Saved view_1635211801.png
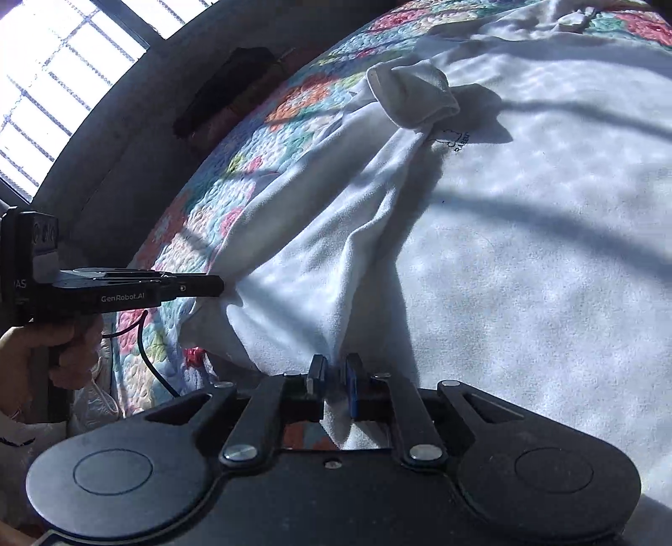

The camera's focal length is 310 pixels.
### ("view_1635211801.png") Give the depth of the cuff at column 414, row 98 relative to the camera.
221 mm

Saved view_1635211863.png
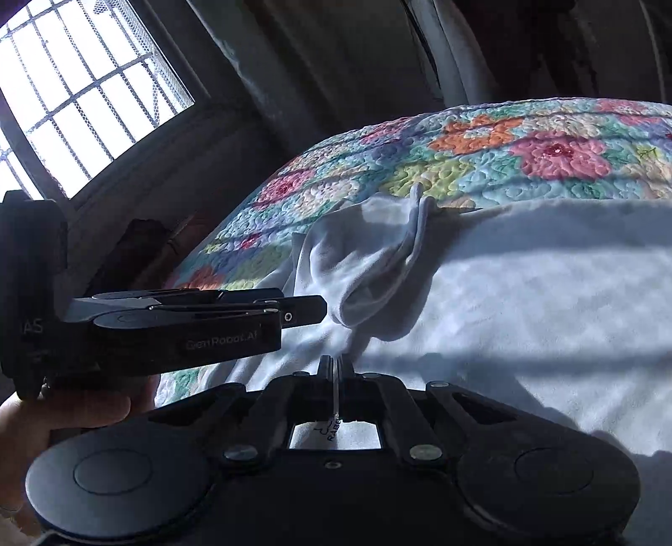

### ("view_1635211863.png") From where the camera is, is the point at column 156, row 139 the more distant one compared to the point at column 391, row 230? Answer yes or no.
yes

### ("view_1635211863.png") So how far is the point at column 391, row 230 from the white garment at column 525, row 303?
181 mm

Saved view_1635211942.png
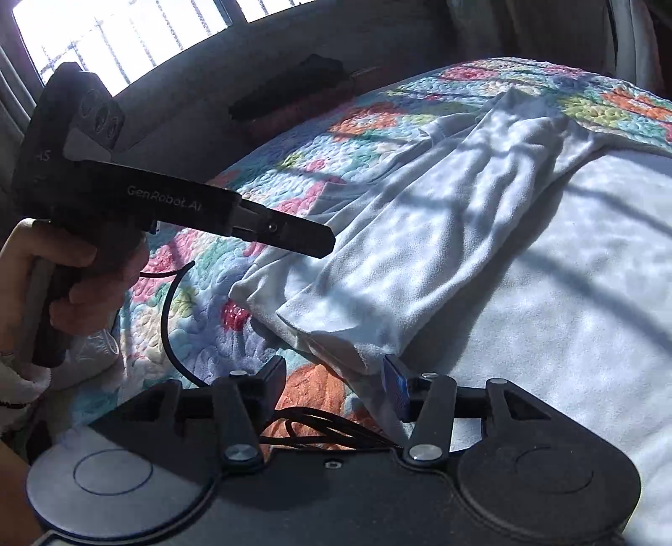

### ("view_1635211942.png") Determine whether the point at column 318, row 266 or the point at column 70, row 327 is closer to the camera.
the point at column 70, row 327

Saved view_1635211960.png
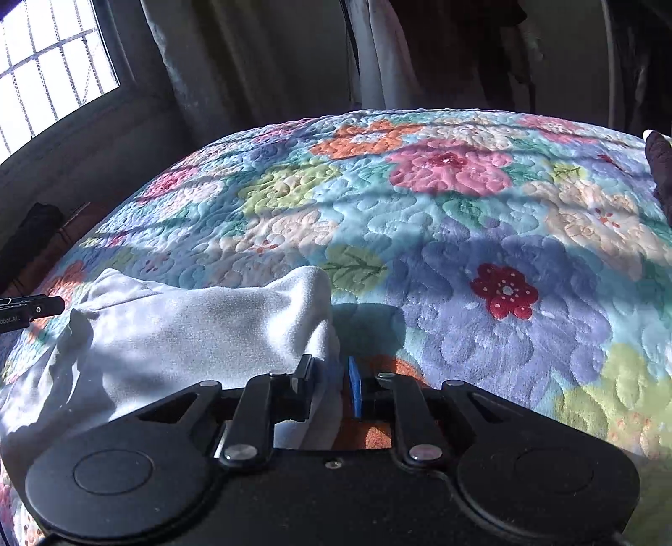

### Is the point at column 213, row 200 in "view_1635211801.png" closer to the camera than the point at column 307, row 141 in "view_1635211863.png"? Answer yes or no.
yes

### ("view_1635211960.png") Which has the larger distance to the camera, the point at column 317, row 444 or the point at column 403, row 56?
the point at column 403, row 56

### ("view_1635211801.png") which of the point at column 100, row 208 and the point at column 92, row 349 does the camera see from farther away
the point at column 100, row 208

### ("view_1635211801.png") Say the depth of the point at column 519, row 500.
39 mm

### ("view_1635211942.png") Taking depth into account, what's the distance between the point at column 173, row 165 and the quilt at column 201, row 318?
772 mm

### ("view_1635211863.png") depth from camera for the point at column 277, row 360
301 mm

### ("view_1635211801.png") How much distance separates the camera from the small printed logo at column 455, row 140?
212 mm

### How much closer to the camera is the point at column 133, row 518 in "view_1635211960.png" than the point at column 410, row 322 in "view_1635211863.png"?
229 mm

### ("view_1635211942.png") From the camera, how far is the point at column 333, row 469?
54 mm

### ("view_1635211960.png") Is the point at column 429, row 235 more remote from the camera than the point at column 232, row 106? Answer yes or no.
no

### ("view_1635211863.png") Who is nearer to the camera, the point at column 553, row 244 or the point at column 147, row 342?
the point at column 147, row 342

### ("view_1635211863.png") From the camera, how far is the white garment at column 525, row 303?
211 mm

